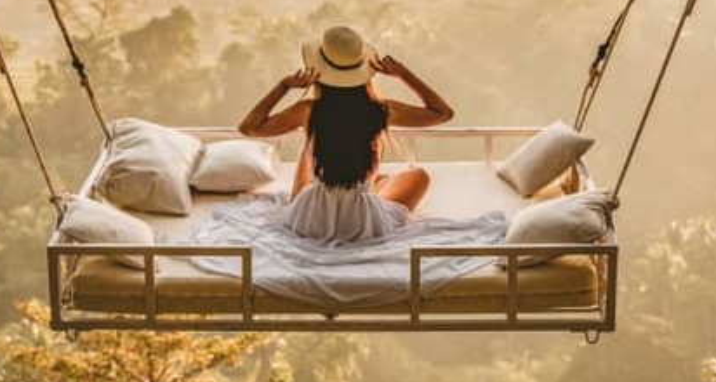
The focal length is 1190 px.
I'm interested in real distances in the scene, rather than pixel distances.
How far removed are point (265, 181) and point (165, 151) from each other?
1.62 ft

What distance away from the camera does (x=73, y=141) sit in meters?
31.4

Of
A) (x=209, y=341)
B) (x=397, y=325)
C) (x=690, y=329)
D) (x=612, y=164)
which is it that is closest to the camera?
(x=397, y=325)

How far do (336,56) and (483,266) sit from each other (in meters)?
0.93

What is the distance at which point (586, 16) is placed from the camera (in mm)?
38452

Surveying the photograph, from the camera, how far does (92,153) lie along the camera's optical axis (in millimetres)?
31141

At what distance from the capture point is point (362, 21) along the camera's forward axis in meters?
35.9

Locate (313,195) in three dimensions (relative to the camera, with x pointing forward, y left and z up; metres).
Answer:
(4.53, 0.17, -0.02)

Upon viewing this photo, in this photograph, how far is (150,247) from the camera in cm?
392

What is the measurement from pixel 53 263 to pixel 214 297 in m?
0.55

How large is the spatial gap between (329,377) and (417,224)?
781 inches

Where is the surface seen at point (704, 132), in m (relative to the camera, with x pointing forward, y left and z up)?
(38.17, -11.03, 1.86)

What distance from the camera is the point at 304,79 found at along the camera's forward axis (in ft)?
14.1

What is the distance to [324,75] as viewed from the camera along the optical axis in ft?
14.4

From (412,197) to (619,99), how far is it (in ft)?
112

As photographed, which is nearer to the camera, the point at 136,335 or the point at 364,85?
the point at 364,85

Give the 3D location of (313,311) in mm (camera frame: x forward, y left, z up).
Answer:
(4068, 151, -409)

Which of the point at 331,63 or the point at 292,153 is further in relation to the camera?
the point at 292,153

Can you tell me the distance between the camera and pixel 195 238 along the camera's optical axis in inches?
183

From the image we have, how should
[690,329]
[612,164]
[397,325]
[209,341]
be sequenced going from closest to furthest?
[397,325] → [209,341] → [690,329] → [612,164]

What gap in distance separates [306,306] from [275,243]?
1.46ft

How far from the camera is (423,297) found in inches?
161

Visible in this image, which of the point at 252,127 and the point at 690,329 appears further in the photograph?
the point at 690,329
